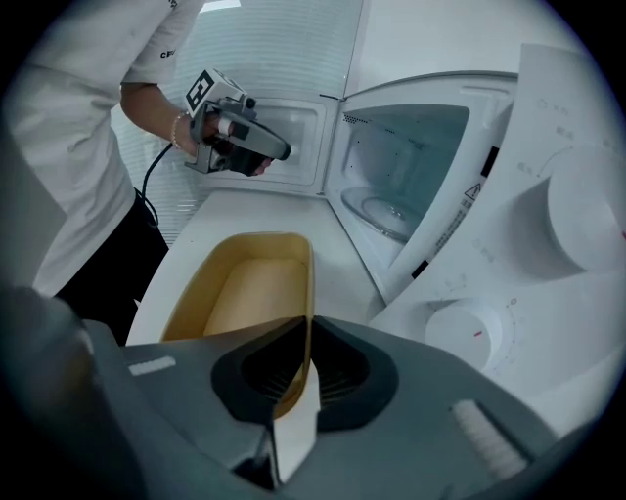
### Camera-to-spot at <397, 243> range?
A) 21.6 centimeters
B) 2.3 centimeters
C) 10.2 centimeters
D) 4.8 centimeters
A

### Pick the nearer of the spot at <241, 145> and the spot at <387, 171>.
A) the spot at <241, 145>
B) the spot at <387, 171>
A

### Report the depth value at the bench located at <257, 210>.
A) 52.2 centimeters
B) 31.5 centimeters
B

### In the actual world, the spot at <385, 178> is how far from the bench located at <257, 210>?
A) 78.1 centimeters
B) 16.1 centimeters
C) 35.5 centimeters
D) 7.3 centimeters
C

